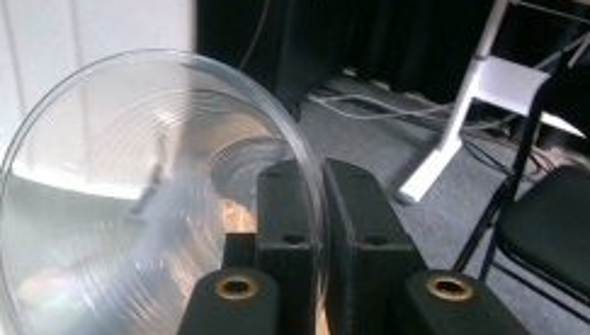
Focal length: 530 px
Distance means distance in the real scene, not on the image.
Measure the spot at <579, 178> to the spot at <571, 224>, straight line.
roughly 0.6 feet
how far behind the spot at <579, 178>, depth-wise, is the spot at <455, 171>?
roughly 2.5 feet
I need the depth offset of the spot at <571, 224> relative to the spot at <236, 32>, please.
roughly -2.1 feet
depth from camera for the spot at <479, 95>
roughly 6.0 feet
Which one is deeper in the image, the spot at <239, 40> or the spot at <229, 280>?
the spot at <239, 40>
